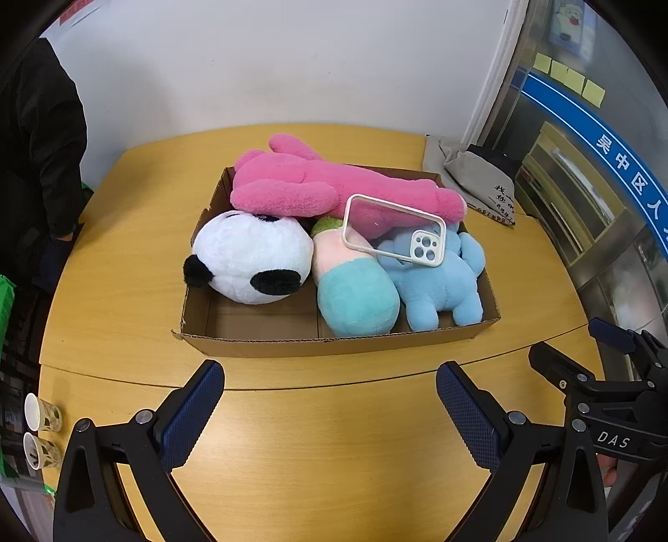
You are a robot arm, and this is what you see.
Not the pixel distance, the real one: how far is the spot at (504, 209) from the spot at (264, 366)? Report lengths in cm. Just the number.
68.7
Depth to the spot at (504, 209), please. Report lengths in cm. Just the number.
56.1
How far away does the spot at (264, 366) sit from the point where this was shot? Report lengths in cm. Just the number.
34.1
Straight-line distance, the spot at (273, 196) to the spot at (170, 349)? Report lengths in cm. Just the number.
27.2
